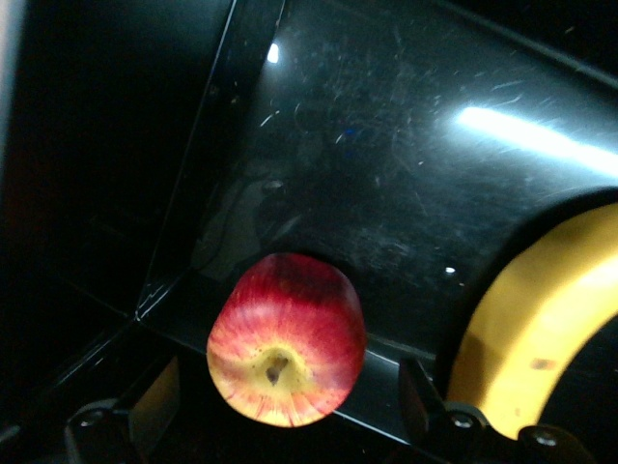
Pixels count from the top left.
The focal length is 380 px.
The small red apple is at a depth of 14.2 centimeters.
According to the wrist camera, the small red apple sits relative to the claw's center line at 2.5 centimeters up.
